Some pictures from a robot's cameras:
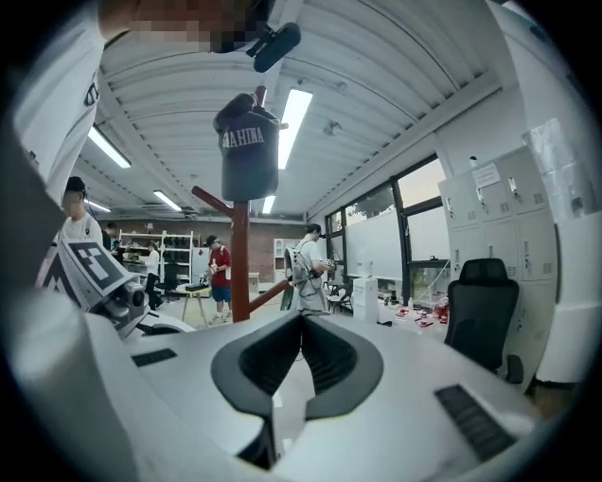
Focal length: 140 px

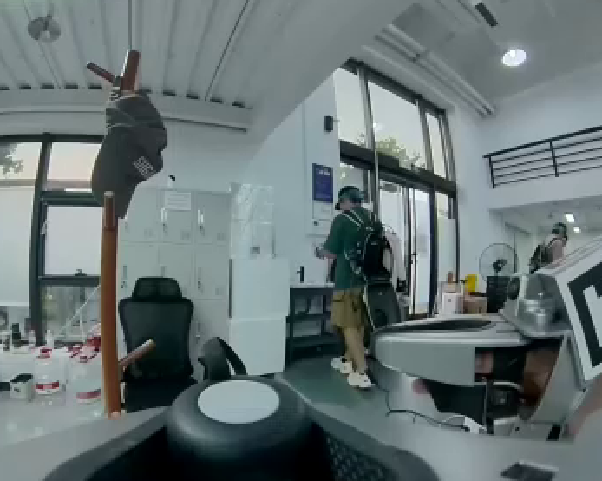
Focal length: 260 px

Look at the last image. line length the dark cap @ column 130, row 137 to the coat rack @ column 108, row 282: 0.3 m
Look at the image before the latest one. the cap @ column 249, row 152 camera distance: 0.2 m
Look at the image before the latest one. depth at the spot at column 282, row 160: 1.8 m
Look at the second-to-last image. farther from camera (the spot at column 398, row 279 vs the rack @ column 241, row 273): the spot at column 398, row 279
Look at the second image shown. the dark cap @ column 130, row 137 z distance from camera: 0.4 m
